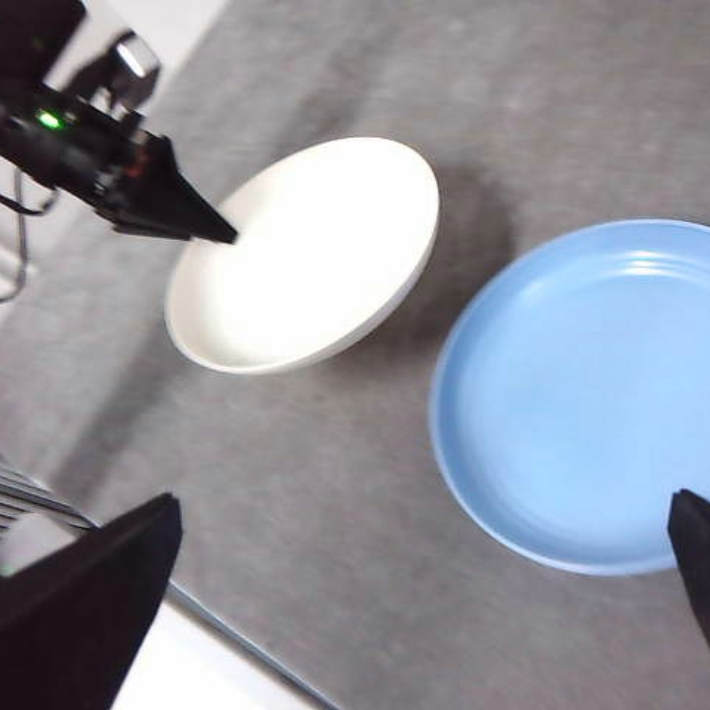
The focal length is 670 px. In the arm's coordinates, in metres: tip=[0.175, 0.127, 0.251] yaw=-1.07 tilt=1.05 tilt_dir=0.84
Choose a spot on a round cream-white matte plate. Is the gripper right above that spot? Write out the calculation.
Round cream-white matte plate: pixel (335, 222)
Spot straight below the gripper: (694, 681)
Gap right in the image: about -0.170 m
Gap up in the image: about 0.298 m
Image right, in the arm's axes = (cos(yaw), sin(yaw)) = (cos(-1.07), sin(-1.07)) = (0.480, -0.877)
Image up, in the arm's axes = (-sin(yaw), cos(yaw)) = (0.877, 0.480)
Move = gap right * image right + gap up * image up = -0.170 * (0.480, -0.877) + 0.298 * (0.877, 0.480) = (0.180, 0.292) m
Goal = tip + move = (0.175, 0.127) + (0.180, 0.292) = (0.355, 0.419) m
Distance to move = sqrt(0.180^2 + 0.292^2) = 0.343 m
Lined up (within 0.02 m)? 0.343 >= 0.02, so no
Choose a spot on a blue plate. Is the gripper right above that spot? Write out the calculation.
Blue plate: pixel (644, 358)
Spot straight below the gripper: (694, 681)
Gap right in the image: about 0.010 m (measured parallel to the ground, though from here the point appears left of the landing spot)
Gap up in the image: about 0.155 m
Image right, in the arm's axes = (cos(yaw), sin(yaw)) = (cos(-1.07), sin(-1.07)) = (0.480, -0.877)
Image up, in the arm's axes = (-sin(yaw), cos(yaw)) = (0.877, 0.480)
Move = gap right * image right + gap up * image up = 0.010 * (0.480, -0.877) + 0.155 * (0.877, 0.480) = (0.141, 0.066) m
Goal = tip + move = (0.175, 0.127) + (0.141, 0.066) = (0.316, 0.193) m
Distance to move = sqrt(0.141^2 + 0.066^2) = 0.156 m
Lined up (within 0.02 m)? 0.156 >= 0.02, so no
